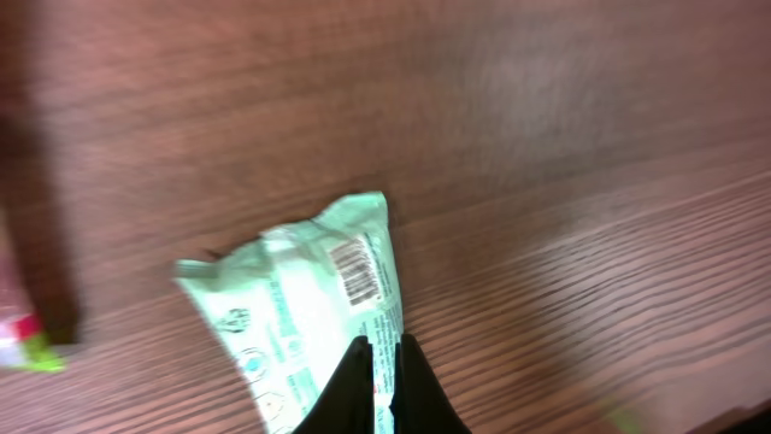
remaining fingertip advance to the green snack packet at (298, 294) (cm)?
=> 5 centimeters.
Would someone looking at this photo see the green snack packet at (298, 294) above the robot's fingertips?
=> Yes.
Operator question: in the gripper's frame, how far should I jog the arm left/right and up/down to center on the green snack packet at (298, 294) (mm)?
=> Left 33 millimeters, down 21 millimeters.
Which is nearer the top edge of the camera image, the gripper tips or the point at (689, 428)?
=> The gripper tips.
